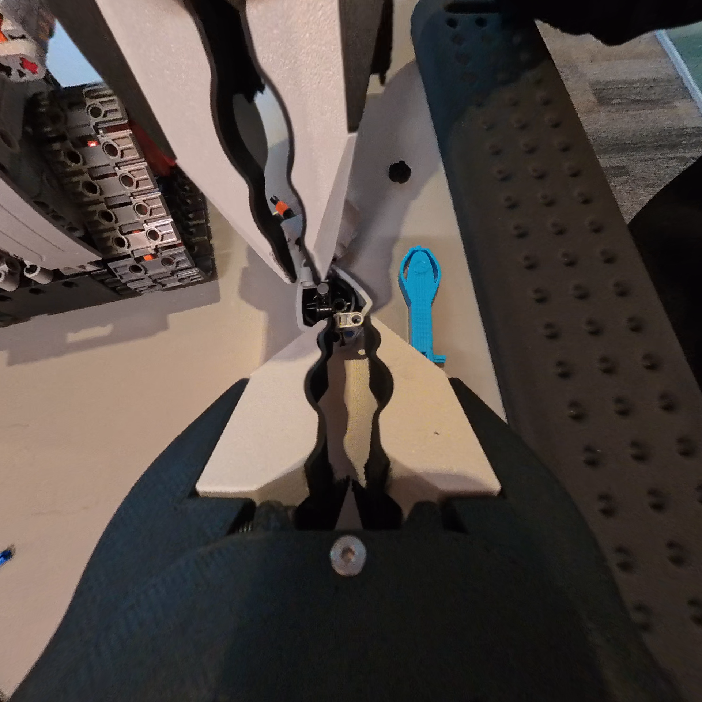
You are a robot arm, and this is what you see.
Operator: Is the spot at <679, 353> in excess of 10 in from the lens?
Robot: No.
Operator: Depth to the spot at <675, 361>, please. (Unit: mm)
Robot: It's about 157 mm away.
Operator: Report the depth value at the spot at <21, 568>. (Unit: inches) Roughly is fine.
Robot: About 6 in from the camera.
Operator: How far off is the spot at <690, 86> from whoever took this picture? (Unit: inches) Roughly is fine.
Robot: 53 in from the camera.
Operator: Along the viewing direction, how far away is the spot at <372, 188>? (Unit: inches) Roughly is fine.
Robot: 8 in or so.
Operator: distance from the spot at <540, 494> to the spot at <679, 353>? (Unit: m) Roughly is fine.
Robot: 0.17 m or so.
